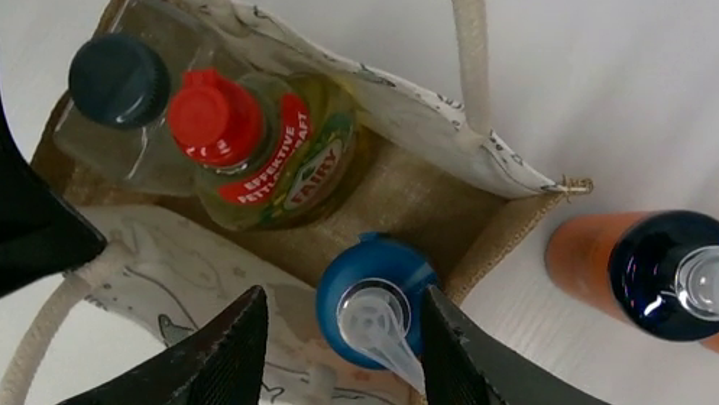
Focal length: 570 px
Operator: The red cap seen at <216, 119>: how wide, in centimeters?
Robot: about 3.1 centimeters
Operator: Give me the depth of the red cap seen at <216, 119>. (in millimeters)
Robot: about 179 millimeters
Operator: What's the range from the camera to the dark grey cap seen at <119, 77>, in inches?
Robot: about 8.1 inches
